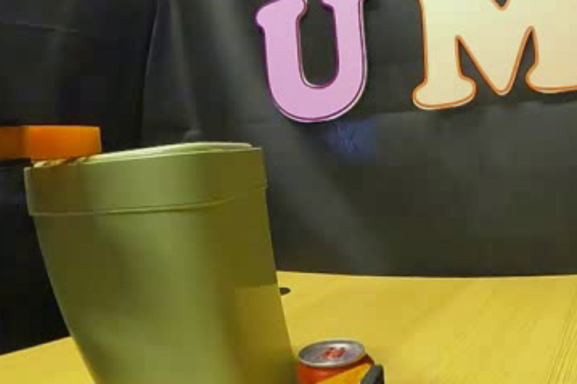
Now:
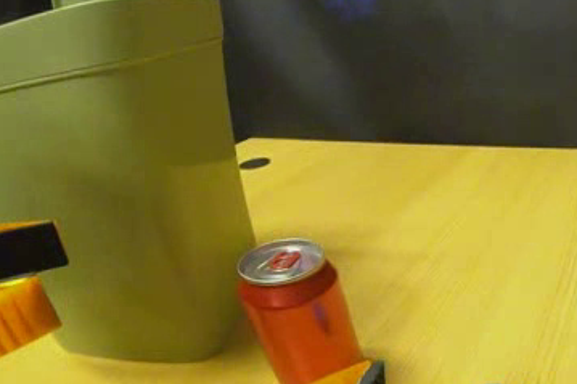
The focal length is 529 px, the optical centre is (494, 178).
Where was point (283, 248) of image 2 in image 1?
[332, 345]
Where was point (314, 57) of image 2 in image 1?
[328, 197]
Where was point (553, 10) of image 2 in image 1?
[539, 152]
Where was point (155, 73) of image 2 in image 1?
[224, 210]
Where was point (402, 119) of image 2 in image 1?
[410, 254]
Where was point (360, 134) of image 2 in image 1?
[372, 267]
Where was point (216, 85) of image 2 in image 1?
[265, 222]
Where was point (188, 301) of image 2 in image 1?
out of view
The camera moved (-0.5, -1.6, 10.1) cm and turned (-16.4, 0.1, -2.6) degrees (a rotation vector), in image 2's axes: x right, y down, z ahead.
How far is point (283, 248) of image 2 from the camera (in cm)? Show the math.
Match in image 1: (332, 345)
Lens distortion: too large to triangulate
Estimated depth ≈ 26.7 cm
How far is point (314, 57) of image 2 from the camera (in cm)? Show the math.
Match in image 1: (328, 197)
Lens distortion: too large to triangulate
Estimated depth ≈ 90.3 cm
